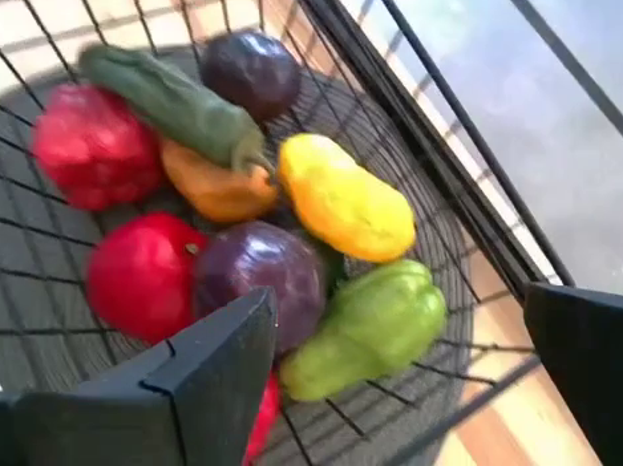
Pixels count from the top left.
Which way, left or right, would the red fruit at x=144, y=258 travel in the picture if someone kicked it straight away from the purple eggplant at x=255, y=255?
Left

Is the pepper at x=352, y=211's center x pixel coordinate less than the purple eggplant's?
No

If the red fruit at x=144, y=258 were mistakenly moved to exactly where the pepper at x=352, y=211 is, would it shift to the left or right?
Right

